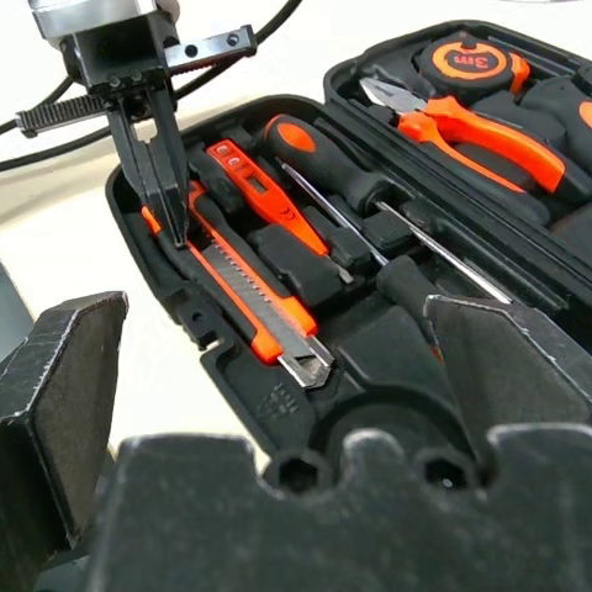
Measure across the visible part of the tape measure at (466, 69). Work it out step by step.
Physical size ≈ 6.3 cm
Opposite edges: (424, 51), (518, 91)
Size in pixels = √((518 - 424)² + (91 - 51)²) = 102 px
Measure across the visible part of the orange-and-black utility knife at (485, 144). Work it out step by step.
Physical size ≈ 14.4 cm
Opposite edges: (362, 82), (591, 198)
Size in pixels = √((591 - 362)² + (198 - 82)²) = 257 px
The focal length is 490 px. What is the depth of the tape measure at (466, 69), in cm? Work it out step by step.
Depth = focal length × physical size / size in pixels = 490 × 6.3 / 102 = 30.3 cm
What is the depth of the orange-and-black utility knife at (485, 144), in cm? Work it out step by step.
Depth = focal length × physical size / size in pixels = 490 × 14.4 / 257 = 27.5 cm
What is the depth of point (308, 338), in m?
0.205
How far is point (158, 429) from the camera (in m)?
0.202
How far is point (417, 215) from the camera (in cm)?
23.7
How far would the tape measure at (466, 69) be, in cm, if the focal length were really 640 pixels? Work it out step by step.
Depth = focal length × physical size / size in pixels = 640 × 6.3 / 102 = 39.5 cm
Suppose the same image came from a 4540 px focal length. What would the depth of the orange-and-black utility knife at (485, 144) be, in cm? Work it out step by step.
Depth = focal length × physical size / size in pixels = 4540 × 14.4 / 257 = 254.4 cm
